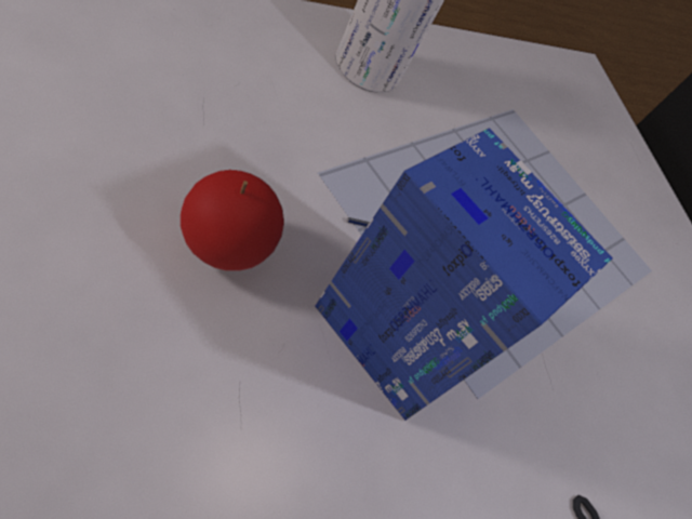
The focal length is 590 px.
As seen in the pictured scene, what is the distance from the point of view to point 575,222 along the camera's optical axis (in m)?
0.31

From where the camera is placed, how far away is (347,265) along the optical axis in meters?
0.36

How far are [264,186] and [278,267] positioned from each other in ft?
0.22

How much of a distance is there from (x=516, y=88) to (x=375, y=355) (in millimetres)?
399

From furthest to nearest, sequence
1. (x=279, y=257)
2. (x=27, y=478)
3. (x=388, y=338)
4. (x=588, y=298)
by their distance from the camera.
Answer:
(x=588, y=298) → (x=279, y=257) → (x=388, y=338) → (x=27, y=478)

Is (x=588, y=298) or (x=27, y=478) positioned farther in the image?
(x=588, y=298)

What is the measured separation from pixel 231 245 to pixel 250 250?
0.01 meters

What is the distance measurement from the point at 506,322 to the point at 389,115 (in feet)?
1.02

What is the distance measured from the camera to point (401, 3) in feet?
1.55

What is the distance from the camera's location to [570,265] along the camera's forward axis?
0.967ft

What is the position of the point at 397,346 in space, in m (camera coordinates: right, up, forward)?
(0.031, -0.053, 0.358)

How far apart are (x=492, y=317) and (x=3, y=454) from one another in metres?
0.26

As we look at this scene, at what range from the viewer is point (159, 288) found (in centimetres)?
37.9

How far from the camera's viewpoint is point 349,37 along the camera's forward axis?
523mm

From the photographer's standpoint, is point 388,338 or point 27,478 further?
point 388,338

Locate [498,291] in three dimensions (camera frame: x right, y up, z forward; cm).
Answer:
(7.3, -1.5, 27.8)

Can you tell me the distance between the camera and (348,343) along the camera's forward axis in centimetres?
39.7

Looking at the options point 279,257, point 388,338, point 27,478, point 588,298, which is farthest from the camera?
point 588,298

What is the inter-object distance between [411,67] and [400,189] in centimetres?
33.9

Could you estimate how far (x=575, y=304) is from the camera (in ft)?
1.64

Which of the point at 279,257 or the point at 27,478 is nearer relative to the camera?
the point at 27,478

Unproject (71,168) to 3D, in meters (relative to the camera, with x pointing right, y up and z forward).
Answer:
(-0.186, 0.062, 0.402)

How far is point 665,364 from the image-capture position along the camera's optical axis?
0.50m
